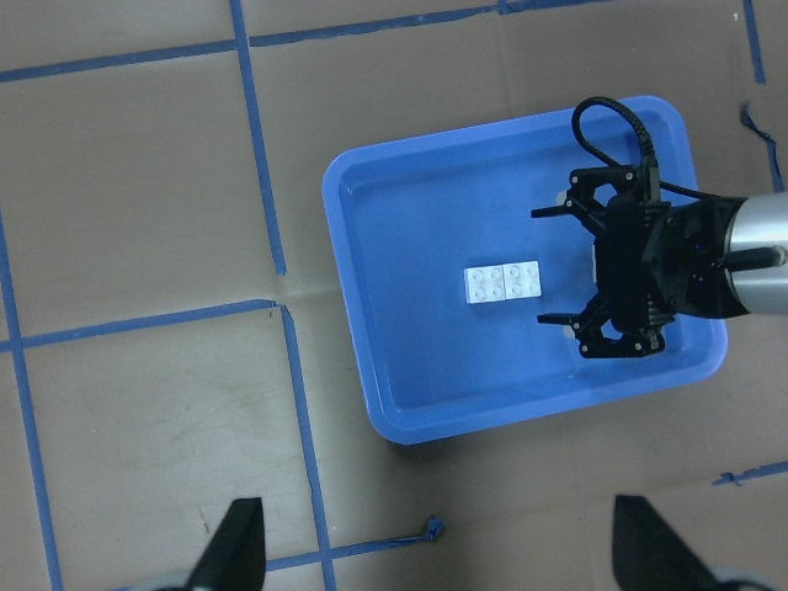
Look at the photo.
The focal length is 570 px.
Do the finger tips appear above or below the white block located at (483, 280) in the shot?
below
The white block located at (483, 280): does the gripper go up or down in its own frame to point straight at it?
up
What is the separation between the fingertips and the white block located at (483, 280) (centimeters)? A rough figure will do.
37 cm
